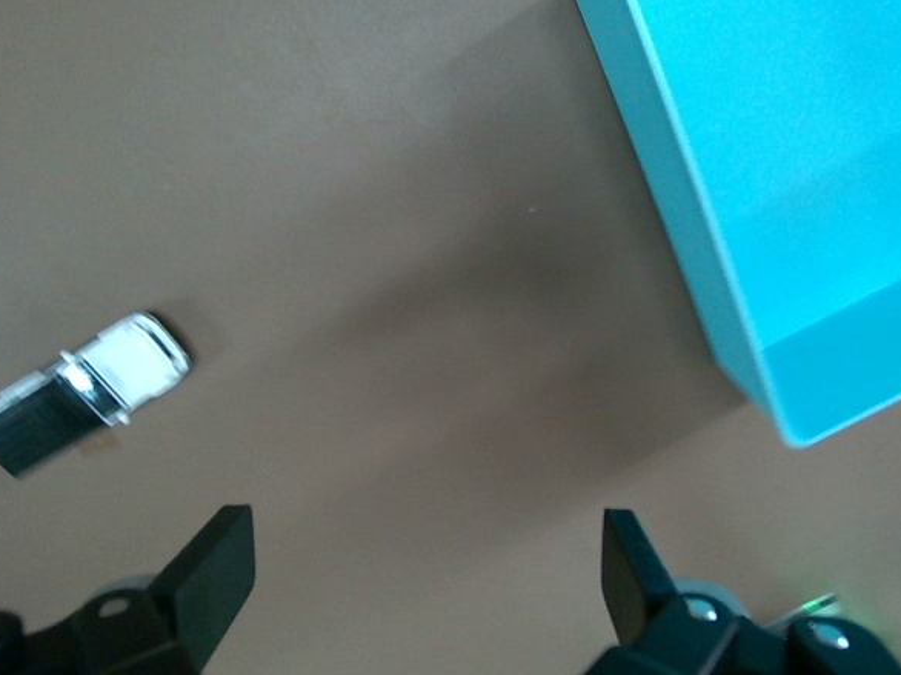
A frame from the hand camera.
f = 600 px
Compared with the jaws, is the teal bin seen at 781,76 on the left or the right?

Right, that's it.

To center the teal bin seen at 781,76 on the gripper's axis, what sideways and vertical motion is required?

Move 221 mm right and 188 mm up.

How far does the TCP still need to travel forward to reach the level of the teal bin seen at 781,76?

Looks like 254 mm.

